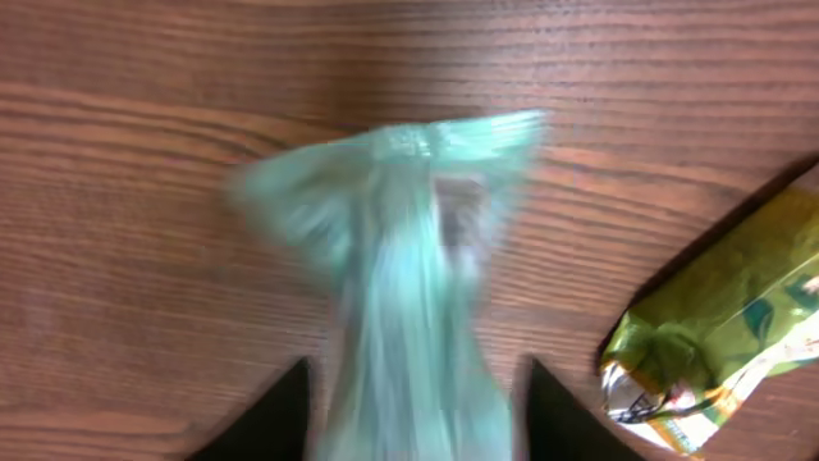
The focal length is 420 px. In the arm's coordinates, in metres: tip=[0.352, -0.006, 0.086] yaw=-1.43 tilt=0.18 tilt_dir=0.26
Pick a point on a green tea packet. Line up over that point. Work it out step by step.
Green tea packet: pixel (721, 331)
Going straight down, the gripper lands at: (413, 252)
Offset right in the picture ≈ 0.122 m
Offset up in the picture ≈ -0.023 m
Picture right, in the arm's axes = (cos(yaw), sin(yaw)) = (cos(-1.43), sin(-1.43)) = (0.140, -0.990)
Picture up, in the arm's axes = (-sin(yaw), cos(yaw)) = (0.990, 0.140)
Move = offset right × picture right + offset up × picture up = 0.122 × (0.140, -0.990) + (-0.023) × (0.990, 0.140) = (-0.006, -0.124) m
Goal = tip + move = (0.352, -0.006) + (-0.006, -0.124) = (0.346, -0.130) m
Distance to move = √((-0.006)² + (-0.124)²) = 0.124 m
Already lined up (within 0.02 m)? 0.124 ≥ 0.02, so no
